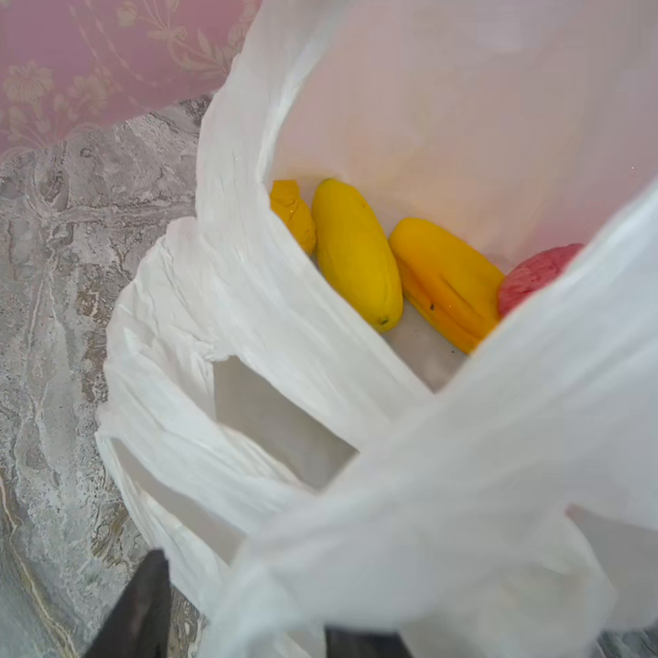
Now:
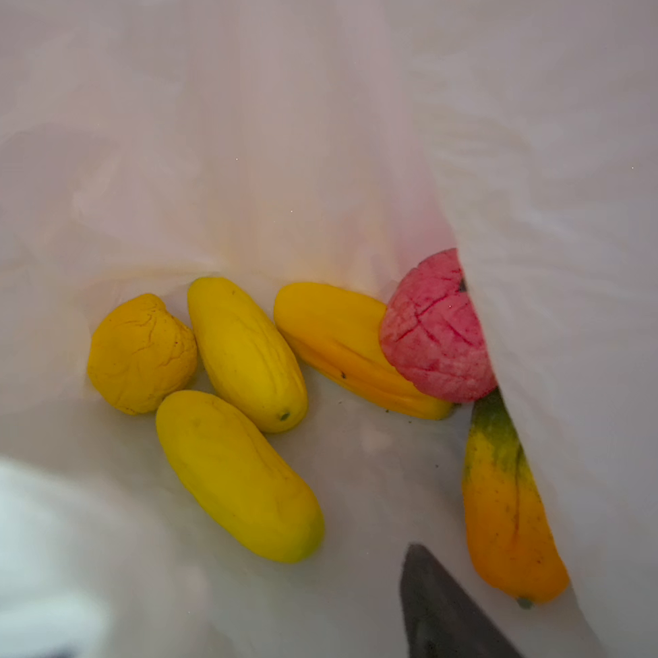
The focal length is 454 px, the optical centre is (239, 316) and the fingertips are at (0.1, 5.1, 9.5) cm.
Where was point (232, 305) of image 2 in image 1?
[362, 216]
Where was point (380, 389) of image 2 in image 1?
[462, 328]
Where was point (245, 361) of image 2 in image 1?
[367, 266]
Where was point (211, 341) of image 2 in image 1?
[339, 239]
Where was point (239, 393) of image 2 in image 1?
[353, 289]
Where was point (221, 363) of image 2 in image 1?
[345, 259]
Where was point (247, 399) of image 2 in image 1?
[358, 296]
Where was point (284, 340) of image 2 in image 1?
[395, 260]
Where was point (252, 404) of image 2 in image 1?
[362, 301]
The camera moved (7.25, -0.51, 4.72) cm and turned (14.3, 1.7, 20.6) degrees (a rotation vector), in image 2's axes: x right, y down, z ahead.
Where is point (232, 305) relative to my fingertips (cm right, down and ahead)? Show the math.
In image 1: (362, 216)
Lens distortion: small
Corrected for the turn = (362, 216) rotated by (-14.3, -1.7, -20.6) degrees = (323, 296)
Parallax in x = 323 - 232 = 91 px
Pixels from centre = 323 - 239 = 84 px
Depth = (focal length × move right - pixels from centre × move ahead) / parallax = (454 × 7.25 - 84 × 4.72) / 91 = (3291.5 - 396.48) / 91 = 2895.02 / 91 = 31.8 cm
Right of the camera = (x - centre x) × depth / focal length = (232 - 239) × 31.8 / 454 = -0.5 cm
Down from the camera = (y - centre y) × depth / focal length = (305 - 316) × 31.8 / 454 = -0.8 cm
Offset = (right, down, depth) - fingertips = (-0.5, -0.8, 31.8) - (0.1, 5.1, 9.5) = (-0.6, -5.9, 22.3) cm
Would closing now pinch that exact spot? no
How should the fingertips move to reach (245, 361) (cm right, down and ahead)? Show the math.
In image 1: (367, 266)
Lens distortion: small
Corrected for the turn = (367, 266) rotated by (-14.3, -1.7, -20.6) degrees = (347, 338)
Parallax in x = 347 - 245 = 102 px
Pixels from centre = 347 - 239 = 108 px
Depth = (focal length × move right - pixels from centre × move ahead) / parallax = (454 × 7.25 - 108 × 4.72) / 102 = (3291.5 - 509.76) / 102 = 2781.74 / 102 = 27.3 cm
Right of the camera ≈ 0.3 cm
Down from the camera ≈ 2.5 cm
Offset = (right, down, depth) - fingertips = (0.3, 2.5, 27.3) - (0.1, 5.1, 9.5) = (0.2, -2.6, 17.8) cm
Would closing now pinch that exact spot? no
